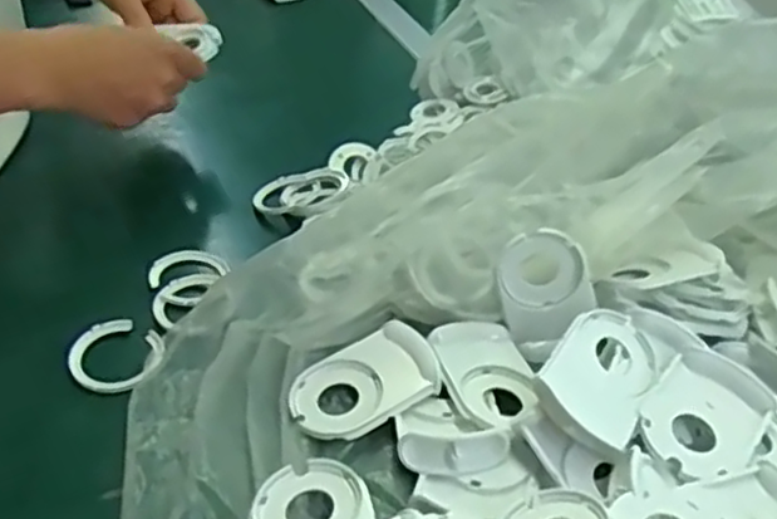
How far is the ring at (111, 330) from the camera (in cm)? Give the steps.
Opposite edges: (67, 354), (164, 354)
True size ≈ 5.5 cm
Apparent size = 164 - 67 = 97 px
Focal length ≈ 820 px
Distance = focal length × true size / apparent size = 820 × 5.5 / 97 = 46.5 cm
